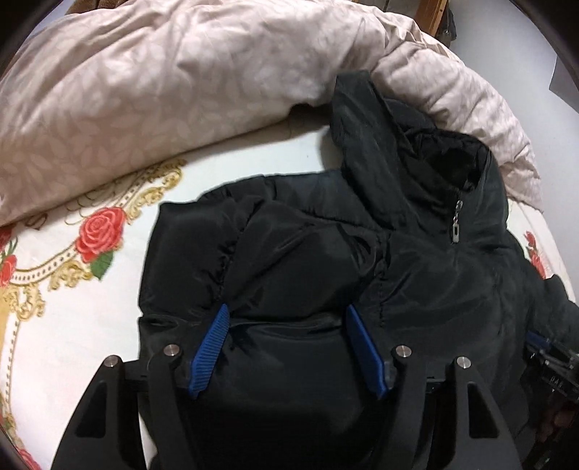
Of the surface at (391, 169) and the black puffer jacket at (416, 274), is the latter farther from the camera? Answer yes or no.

no

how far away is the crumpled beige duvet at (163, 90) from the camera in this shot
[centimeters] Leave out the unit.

13.7

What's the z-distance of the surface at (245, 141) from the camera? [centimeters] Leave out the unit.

25.5

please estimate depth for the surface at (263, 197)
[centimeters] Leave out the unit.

14.8

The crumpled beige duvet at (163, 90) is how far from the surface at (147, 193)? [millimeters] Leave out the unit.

103

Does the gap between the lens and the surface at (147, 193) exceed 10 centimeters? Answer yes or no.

yes

